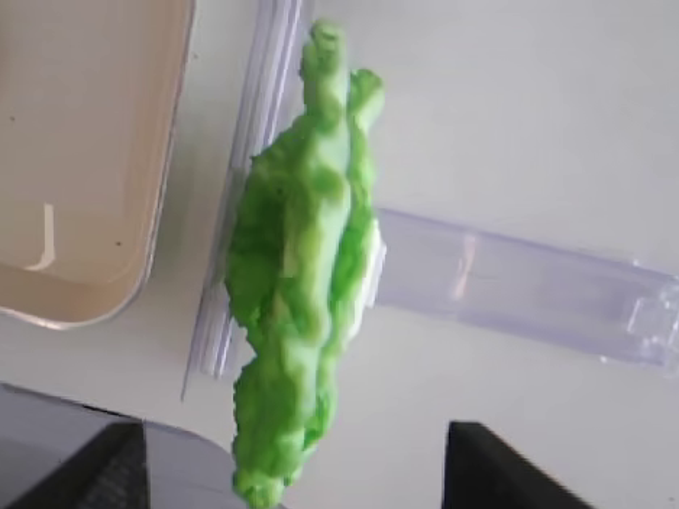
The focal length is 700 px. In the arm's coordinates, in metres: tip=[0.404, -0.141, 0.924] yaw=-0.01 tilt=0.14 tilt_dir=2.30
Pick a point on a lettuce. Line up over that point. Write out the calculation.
Lettuce: at (301, 313)
Going straight down, the gripper lands at: (301, 432)
Gap right in the picture ≈ 0.000 m
Gap up in the picture ≈ 0.024 m
Picture right, in the arm's axes = (cos(yaw), sin(yaw)) = (cos(-0.01), sin(-0.01)) = (1.000, -0.010)
Picture up, in the arm's axes = (-sin(yaw), cos(yaw)) = (0.010, 1.000)
Move = gap right * picture right + gap up * picture up = 0.000 * (1.000, -0.010) + 0.024 * (0.010, 1.000) = (0.000, 0.024) m
Target = tip + move = (0.404, -0.141) + (0.000, 0.024) = (0.404, -0.117) m
Length of the move = sqrt(0.000^2 + 0.024^2) = 0.024 m
Lined up before the move (within 0.02 m)? 0.024 >= 0.02, so no
